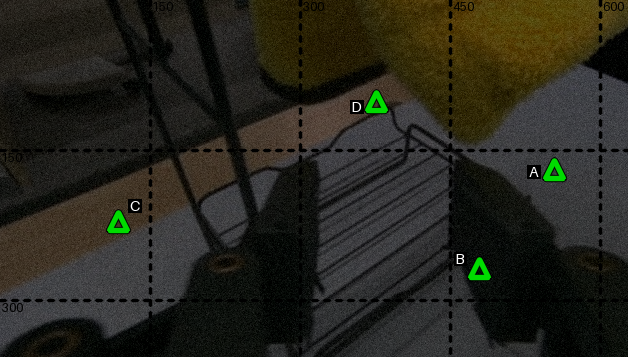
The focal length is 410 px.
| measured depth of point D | 50.4 centimetres |
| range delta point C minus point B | 29.6 centimetres |
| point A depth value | 37.5 centimetres |
